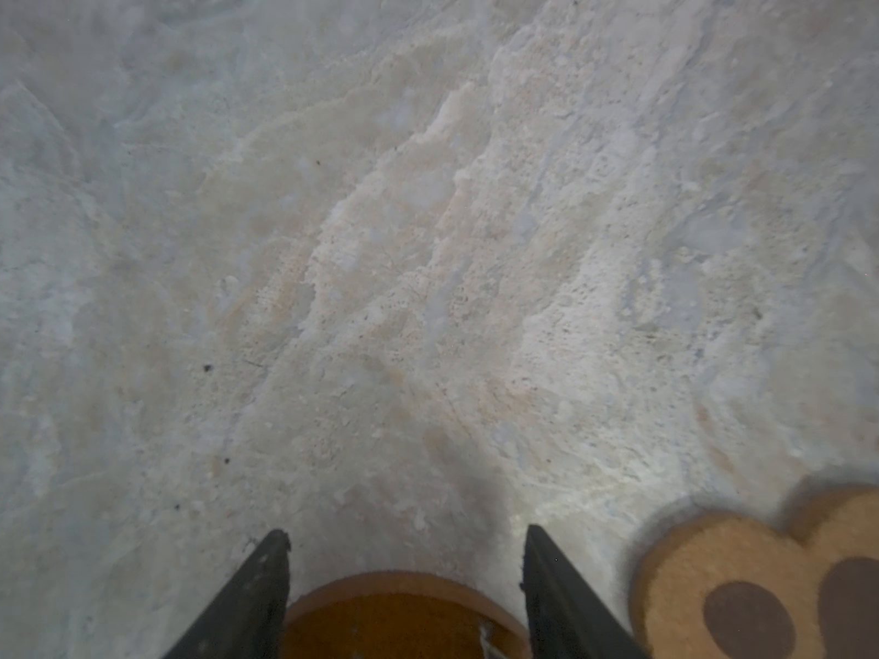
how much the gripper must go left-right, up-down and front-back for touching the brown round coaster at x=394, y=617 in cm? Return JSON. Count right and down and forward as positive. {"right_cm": -0.2, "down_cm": 1.2, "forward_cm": -1.0}
